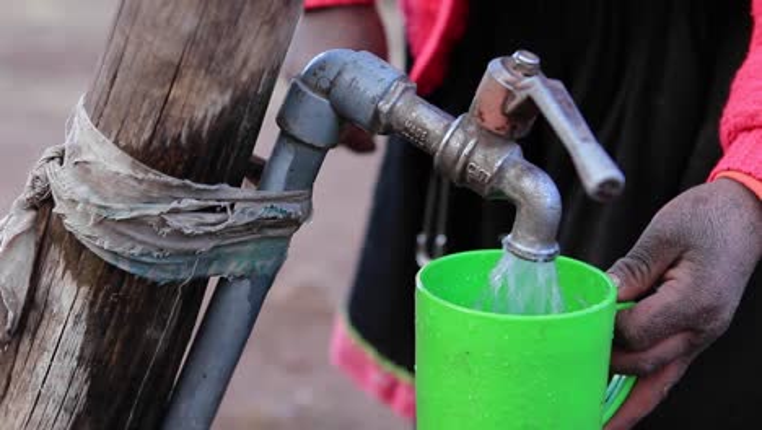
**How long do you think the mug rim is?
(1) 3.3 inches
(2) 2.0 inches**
1

